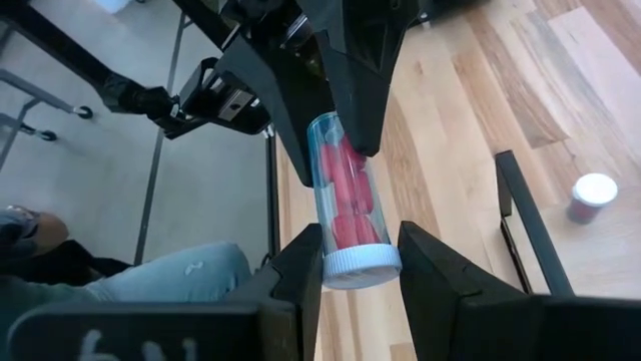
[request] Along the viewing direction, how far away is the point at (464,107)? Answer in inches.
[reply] The camera is 18 inches from the point at (464,107).
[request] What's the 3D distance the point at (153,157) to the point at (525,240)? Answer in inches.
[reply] 86 inches
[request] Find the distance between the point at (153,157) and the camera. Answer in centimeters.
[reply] I'd estimate 208 centimeters.
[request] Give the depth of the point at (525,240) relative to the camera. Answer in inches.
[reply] 13 inches or so.
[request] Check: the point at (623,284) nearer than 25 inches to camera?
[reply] Yes
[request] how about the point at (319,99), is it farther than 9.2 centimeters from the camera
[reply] Yes
